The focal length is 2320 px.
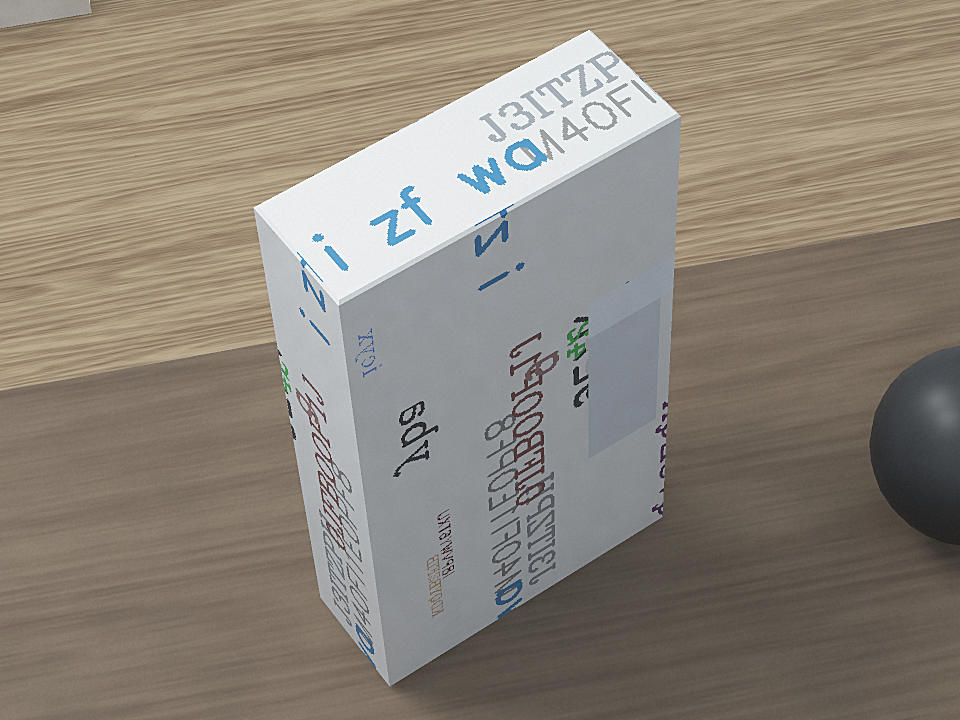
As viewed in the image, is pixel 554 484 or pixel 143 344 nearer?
pixel 554 484

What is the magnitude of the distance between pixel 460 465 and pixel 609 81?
10.7 centimetres

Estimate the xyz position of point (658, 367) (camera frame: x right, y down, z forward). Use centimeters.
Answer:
(4.8, 0.2, 61.9)

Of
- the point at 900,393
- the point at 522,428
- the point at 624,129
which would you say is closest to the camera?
the point at 624,129

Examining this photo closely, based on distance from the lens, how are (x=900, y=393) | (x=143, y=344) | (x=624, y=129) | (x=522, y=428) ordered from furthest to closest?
(x=143, y=344) > (x=900, y=393) > (x=522, y=428) > (x=624, y=129)

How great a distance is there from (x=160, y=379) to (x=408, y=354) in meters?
0.193

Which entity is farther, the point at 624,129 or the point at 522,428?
the point at 522,428

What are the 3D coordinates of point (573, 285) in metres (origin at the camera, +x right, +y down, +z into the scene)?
(0.023, -0.018, 0.566)

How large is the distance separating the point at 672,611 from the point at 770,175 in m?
1.325

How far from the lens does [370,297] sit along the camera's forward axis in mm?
519

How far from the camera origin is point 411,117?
2.008 m

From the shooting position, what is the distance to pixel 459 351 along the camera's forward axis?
0.556 meters

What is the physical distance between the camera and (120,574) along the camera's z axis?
2.214 ft

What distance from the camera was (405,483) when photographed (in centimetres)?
58.1

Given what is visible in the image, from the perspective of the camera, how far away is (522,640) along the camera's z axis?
0.656m

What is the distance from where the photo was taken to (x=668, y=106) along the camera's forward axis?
54.6 centimetres

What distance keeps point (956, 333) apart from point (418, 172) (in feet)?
0.804

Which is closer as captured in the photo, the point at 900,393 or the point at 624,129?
the point at 624,129

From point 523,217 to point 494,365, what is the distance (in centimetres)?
4.9

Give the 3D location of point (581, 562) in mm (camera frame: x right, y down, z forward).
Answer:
(29, 58, 668)

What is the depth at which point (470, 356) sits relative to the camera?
56.0cm

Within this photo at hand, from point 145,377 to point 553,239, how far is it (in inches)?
8.35

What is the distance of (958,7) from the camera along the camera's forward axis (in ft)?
6.776
